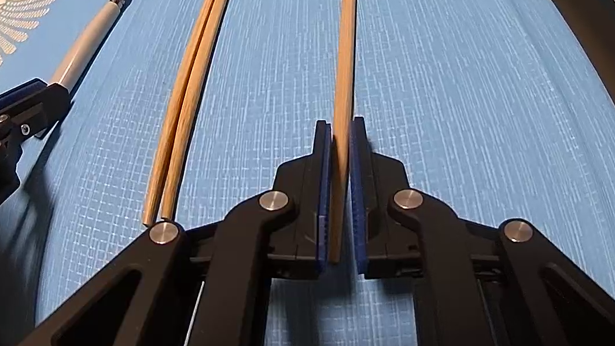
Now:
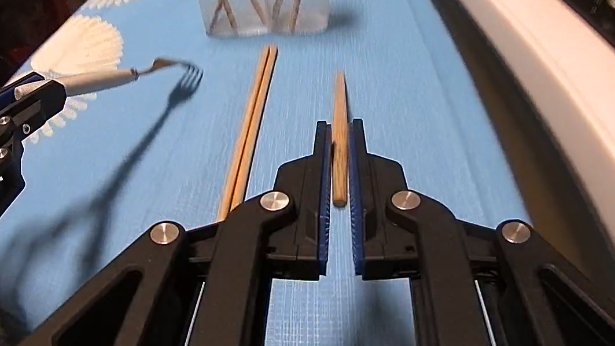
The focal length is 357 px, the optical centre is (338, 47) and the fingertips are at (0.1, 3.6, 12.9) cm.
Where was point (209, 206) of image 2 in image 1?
[155, 105]
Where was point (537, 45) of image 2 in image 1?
out of view
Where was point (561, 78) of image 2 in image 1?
out of view
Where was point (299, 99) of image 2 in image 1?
out of view
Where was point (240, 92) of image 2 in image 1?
out of view
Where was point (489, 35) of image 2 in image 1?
out of view
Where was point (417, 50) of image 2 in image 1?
out of view
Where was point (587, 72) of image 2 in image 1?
out of view
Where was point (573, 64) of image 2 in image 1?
out of view
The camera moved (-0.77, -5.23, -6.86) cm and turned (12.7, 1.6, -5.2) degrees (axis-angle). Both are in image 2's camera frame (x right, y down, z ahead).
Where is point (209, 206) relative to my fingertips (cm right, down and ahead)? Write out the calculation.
Same point in image 1: (155, 105)
Lens distortion: significant, but it mostly cancels in the depth
With the camera's turn undone = (155, 105) rotated by (-12.7, -1.6, 5.2) degrees = (122, 173)
Shift in x = 122 - 209 = -87 px
Pixels from centre = 122 - 338 = -216 px
Depth = (focal length * move right - pixels from centre * move ahead) / shift = (357 * (-0.77) - (-216) * (-6.86)) / (-87) = (-274.89 - 1481.76) / (-87) = -1756.65 / (-87) = 20.2 cm
Right of the camera: about -8.3 cm
Down from the camera: about 10.2 cm
Offset = (right, down, depth) - fingertips = (-8.3, 10.2, 20.2) - (0.1, 3.6, 12.9) = (-8.4, 6.6, 7.3) cm
Between the fingers? no
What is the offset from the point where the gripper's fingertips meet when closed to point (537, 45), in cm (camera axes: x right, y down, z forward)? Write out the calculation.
Same point in image 1: out of view, so can't triangulate
Estimated depth: about 26.5 cm
Right of the camera: about 16.7 cm
Down from the camera: about -0.1 cm
Offset = (right, down, depth) - fingertips = (16.7, -0.1, 26.5) - (0.1, 3.6, 12.9) = (16.6, -3.7, 13.6) cm
Between the fingers? no
